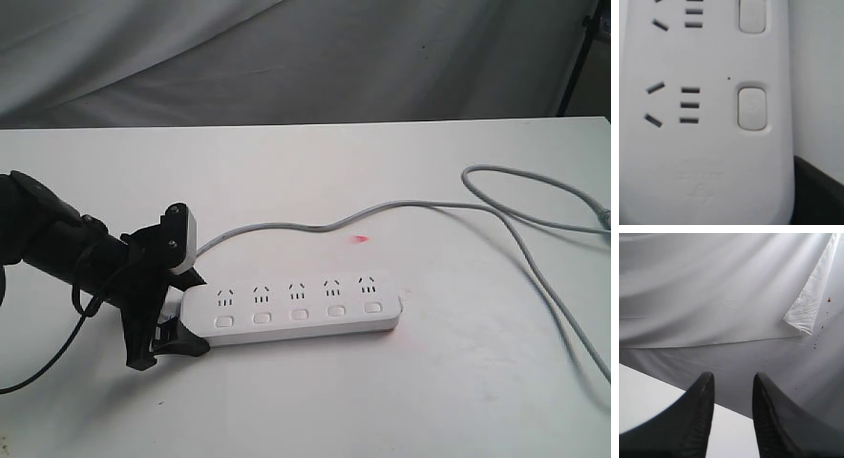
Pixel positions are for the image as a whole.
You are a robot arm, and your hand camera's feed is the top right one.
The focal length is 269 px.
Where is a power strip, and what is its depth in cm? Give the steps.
Pixel: (700, 162)
Edges: (619, 120), (791, 120)
Apparent span = 791 − 619 = 172 px
Physical span ≈ 6.5 cm
Depth = focal length × physical span ÷ apparent span = 269 × 6.5 ÷ 172 = 10.2 cm
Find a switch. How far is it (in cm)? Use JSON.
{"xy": [752, 109], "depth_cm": 10.2}
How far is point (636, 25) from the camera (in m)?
0.111
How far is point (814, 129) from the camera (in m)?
0.136
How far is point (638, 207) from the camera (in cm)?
9.3
